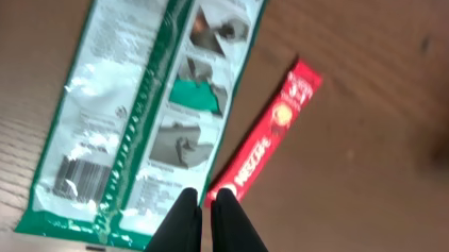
Does a leftward translation of the gripper move it toward the barcode? (Y/N)

Y.

In the direction the gripper is pointing, would moving 7 centimeters take the fingertips beyond the barcode? (Y/N)

N.

